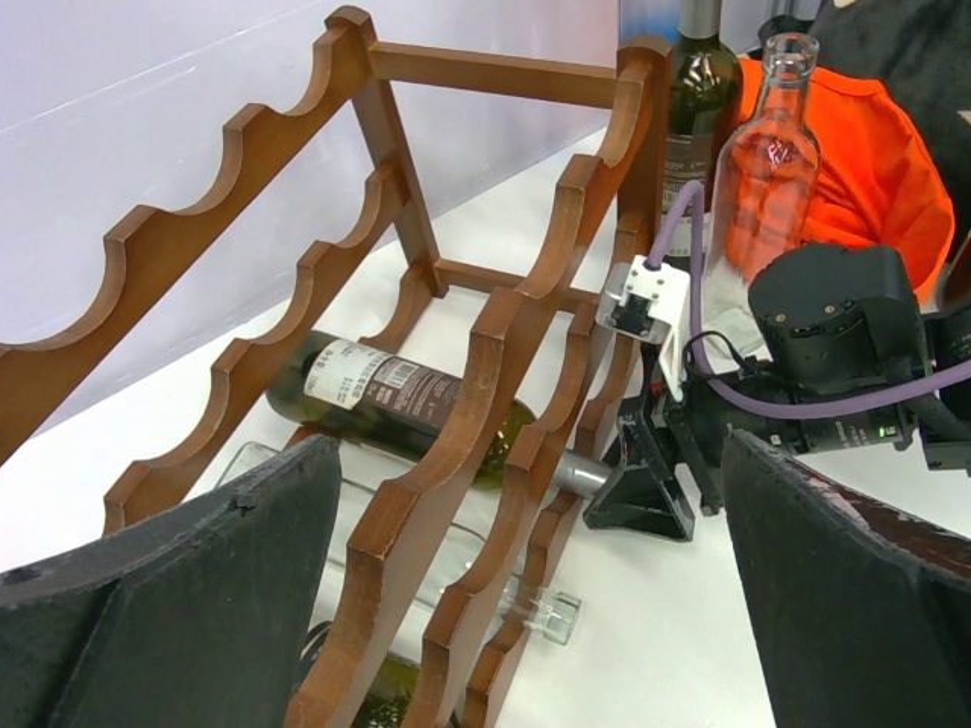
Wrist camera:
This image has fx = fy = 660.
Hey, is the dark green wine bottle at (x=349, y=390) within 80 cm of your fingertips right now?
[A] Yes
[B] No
A
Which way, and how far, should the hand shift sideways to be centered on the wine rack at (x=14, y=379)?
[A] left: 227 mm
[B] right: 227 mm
A
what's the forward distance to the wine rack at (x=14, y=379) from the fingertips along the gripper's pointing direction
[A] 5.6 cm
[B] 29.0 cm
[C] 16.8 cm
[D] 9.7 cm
D
